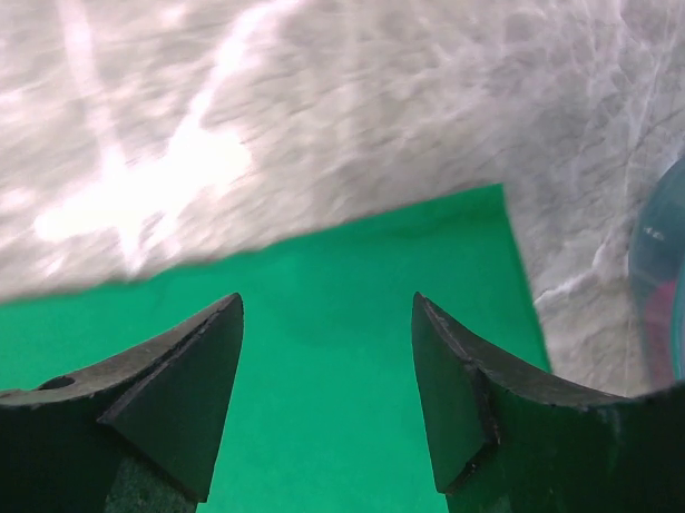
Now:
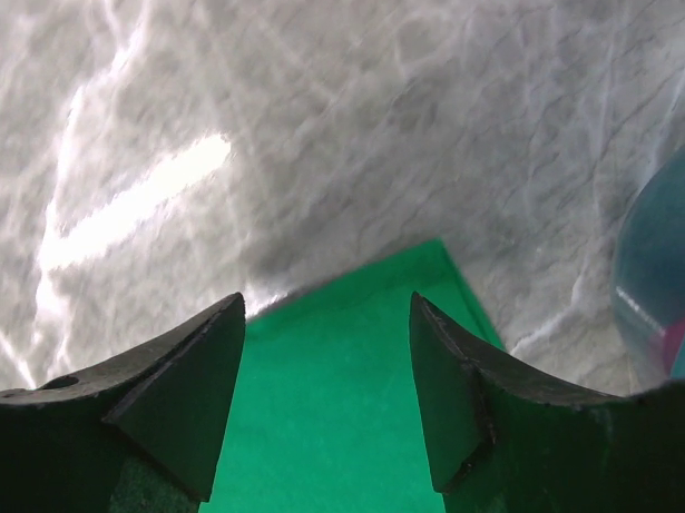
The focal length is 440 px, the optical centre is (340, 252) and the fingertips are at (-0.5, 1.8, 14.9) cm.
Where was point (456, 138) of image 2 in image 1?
[530, 109]
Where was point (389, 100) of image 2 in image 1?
[488, 69]
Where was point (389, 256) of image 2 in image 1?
[459, 193]
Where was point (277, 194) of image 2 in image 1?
[384, 124]
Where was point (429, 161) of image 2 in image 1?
[506, 123]
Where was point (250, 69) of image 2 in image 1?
[390, 22]
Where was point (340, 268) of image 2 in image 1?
[416, 197]
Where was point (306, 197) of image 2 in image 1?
[405, 132]
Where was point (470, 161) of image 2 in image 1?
[537, 130]
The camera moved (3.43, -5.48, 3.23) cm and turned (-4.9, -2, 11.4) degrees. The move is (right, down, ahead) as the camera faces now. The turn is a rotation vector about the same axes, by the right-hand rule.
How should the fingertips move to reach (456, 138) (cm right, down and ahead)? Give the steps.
Match in image 1: (530, 109)
Lens distortion: small
Without the rotation = (530, 109) rotated by (4.9, 2, -11.4) degrees = (518, 25)
Shift in y = 25 - 138 = -113 px
Pixels from centre = 25 - 252 = -227 px
Depth = (focal length * move down - pixels from centre * move ahead) / shift = (440 * (-5.48) - (-227) * 3.23) / (-113) = (-2411.2 - (-733.21)) / (-113) = -1677.99 / (-113) = 14.8 cm
Right of the camera = (x - centre x) * depth / focal length = (456 - 340) * 14.8 / 440 = 3.9 cm
Down from the camera = (y - centre y) * depth / focal length = (138 - 252) * 14.8 / 440 = -3.8 cm
From the fingertips = (right, down, depth) - fingertips = (3.9, -3.8, 14.8) - (-0.5, 1.8, 14.9) = (4.4, -5.6, -0.1) cm
Between the fingers? no
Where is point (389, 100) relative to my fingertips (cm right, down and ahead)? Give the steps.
Match in image 1: (488, 69)
Lens distortion: small
Without the rotation = (488, 69) rotated by (4.9, 2, -11.4) degrees = (467, -8)
Shift in y = -8 - 100 = -108 px
Pixels from centre = -8 - 252 = -260 px
Depth = (focal length * move down - pixels from centre * move ahead) / shift = (440 * (-5.48) - (-260) * 3.23) / (-108) = (-2411.2 - (-839.8)) / (-108) = -1571.4 / (-108) = 14.6 cm
Right of the camera = (x - centre x) * depth / focal length = (389 - 340) * 14.6 / 440 = 1.6 cm
Down from the camera = (y - centre y) * depth / focal length = (100 - 252) * 14.6 / 440 = -5.0 cm
From the fingertips = (right, down, depth) - fingertips = (1.6, -5.0, 14.6) - (-0.5, 1.8, 14.9) = (2.1, -6.8, -0.3) cm
Between the fingers? no
